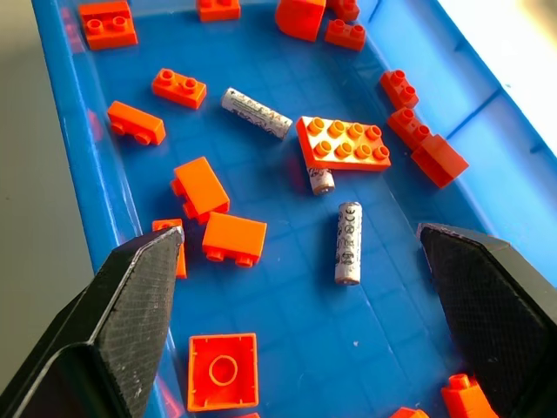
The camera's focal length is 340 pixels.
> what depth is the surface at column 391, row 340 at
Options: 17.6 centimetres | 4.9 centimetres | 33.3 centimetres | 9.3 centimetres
17.6 centimetres
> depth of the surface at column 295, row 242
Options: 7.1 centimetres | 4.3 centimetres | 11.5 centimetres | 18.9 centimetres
18.9 centimetres
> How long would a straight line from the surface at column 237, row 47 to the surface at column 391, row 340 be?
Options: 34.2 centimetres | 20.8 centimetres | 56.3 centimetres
20.8 centimetres
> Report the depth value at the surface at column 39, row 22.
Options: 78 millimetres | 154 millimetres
154 millimetres
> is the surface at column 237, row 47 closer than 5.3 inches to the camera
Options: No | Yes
No
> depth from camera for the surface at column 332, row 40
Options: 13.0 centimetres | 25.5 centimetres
25.5 centimetres
